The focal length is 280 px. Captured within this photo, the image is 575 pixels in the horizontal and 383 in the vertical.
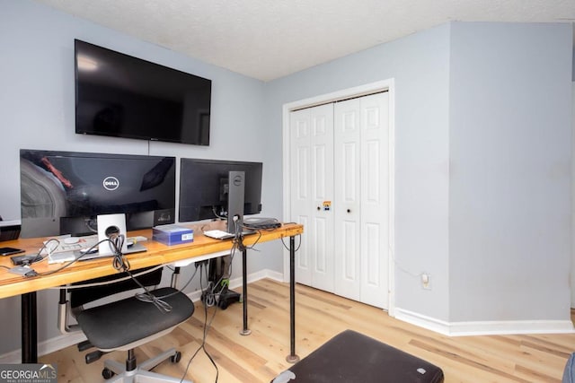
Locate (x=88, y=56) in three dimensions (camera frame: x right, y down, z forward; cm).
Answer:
(-150, -101, 213)

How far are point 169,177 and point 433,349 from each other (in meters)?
2.19

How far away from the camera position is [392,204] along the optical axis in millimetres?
2631

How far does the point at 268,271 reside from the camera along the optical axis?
144 inches

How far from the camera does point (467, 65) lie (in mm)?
2299

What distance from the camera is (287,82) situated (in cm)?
342

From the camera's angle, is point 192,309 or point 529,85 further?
point 529,85

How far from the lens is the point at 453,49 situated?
2.29 meters

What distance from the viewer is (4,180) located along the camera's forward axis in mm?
1904

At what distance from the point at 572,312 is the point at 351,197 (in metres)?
2.26

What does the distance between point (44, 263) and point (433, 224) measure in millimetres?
2539

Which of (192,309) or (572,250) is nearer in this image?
(192,309)

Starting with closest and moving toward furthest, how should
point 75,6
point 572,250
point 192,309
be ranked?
point 192,309 < point 75,6 < point 572,250

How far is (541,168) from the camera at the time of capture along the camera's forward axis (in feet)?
7.56

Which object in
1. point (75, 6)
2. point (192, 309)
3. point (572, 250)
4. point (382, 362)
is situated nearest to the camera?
point (382, 362)

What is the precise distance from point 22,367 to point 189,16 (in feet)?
7.73

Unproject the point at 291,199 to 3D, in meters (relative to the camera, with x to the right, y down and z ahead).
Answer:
(0.05, 0.10, 3.47)

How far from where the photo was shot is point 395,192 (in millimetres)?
2615

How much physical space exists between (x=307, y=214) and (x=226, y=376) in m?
1.90

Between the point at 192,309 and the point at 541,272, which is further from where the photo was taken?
the point at 541,272

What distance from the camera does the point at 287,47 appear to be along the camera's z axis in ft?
8.91

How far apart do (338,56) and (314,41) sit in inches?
16.6

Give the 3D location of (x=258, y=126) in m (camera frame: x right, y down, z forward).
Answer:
(-0.37, -0.84, 3.62)
